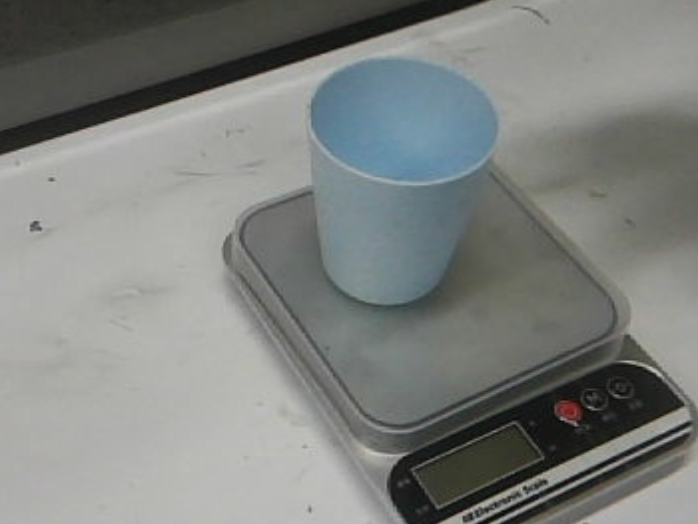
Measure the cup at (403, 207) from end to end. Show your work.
Physical span ≈ 10.1 cm
Edges: (403, 58), (403, 303)
Apparent span = 303 − 58 = 245 px
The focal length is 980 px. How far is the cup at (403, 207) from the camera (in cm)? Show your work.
Depth = focal length × physical span ÷ apparent span = 980 × 10.1 ÷ 245 = 40.4 cm
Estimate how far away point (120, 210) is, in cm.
51.7
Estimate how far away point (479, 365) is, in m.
0.42
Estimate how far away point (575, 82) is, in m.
0.60
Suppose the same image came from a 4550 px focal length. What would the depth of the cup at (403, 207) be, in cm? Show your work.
Depth = focal length × physical span ÷ apparent span = 4550 × 10.1 ÷ 245 = 187.6 cm
